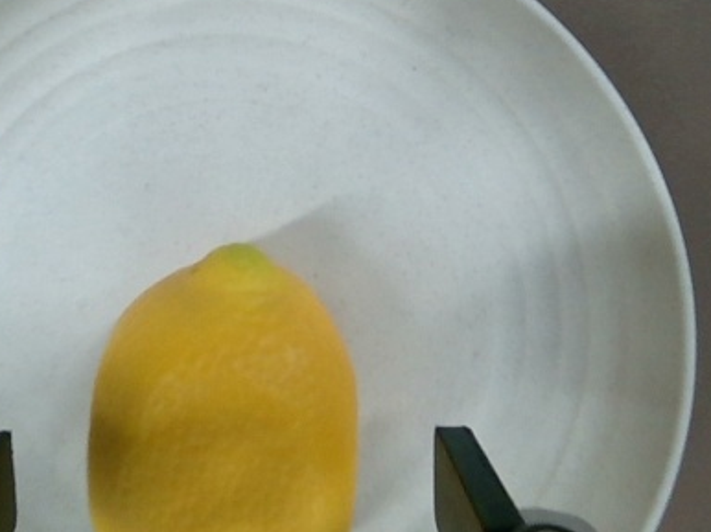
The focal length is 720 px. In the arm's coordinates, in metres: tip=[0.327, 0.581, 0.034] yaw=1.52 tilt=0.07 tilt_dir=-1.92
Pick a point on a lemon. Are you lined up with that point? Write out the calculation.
Lemon: at (223, 404)
Going straight down, the gripper lands at: (224, 440)
Gap right in the picture: about 0.001 m
Gap up in the picture: about 0.014 m
Picture right, in the arm's axes = (cos(yaw), sin(yaw)) = (cos(1.52), sin(1.52)) = (0.051, 0.999)
Picture up, in the arm's axes = (-sin(yaw), cos(yaw)) = (-0.999, 0.051)
Move = gap right * picture right + gap up * picture up = 0.001 * (0.051, 0.999) + 0.014 * (-0.999, 0.051) = (-0.014, 0.002) m
Target = tip + move = (0.327, 0.581) + (-0.014, 0.002) = (0.313, 0.583) m
Length of the move = sqrt((-0.014)^2 + 0.002^2) = 0.014 m
Lined up (within 0.02 m)? 0.014 < 0.02, so yes
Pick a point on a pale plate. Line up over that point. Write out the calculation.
Pale plate: at (159, 76)
Going straight down, the gripper lands at: (224, 440)
Gap right in the picture: about -0.018 m
Gap up in the picture: about 0.085 m
Picture right, in the arm's axes = (cos(yaw), sin(yaw)) = (cos(1.52), sin(1.52)) = (0.051, 0.999)
Picture up, in the arm's axes = (-sin(yaw), cos(yaw)) = (-0.999, 0.051)
Move = gap right * picture right + gap up * picture up = -0.018 * (0.051, 0.999) + 0.085 * (-0.999, 0.051) = (-0.086, -0.014) m
Target = tip + move = (0.327, 0.581) + (-0.086, -0.014) = (0.241, 0.567) m
Length of the move = sqrt((-0.086)^2 + (-0.014)^2) = 0.087 m
Lined up to begin with (within 0.02 m)? 0.087 >= 0.02, so no
